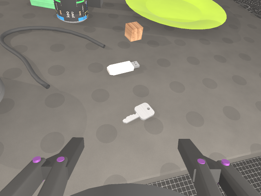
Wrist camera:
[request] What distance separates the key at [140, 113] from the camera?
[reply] The depth is 21.7 centimeters.
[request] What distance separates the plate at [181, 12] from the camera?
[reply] The depth is 43.3 centimeters.
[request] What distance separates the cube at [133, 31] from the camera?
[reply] The depth is 31.3 centimeters.
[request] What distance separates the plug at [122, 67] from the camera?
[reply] The depth is 26.4 centimeters.
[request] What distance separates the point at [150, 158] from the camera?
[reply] The depth is 18.3 centimeters.
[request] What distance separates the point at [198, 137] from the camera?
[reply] The depth is 20.7 centimeters.
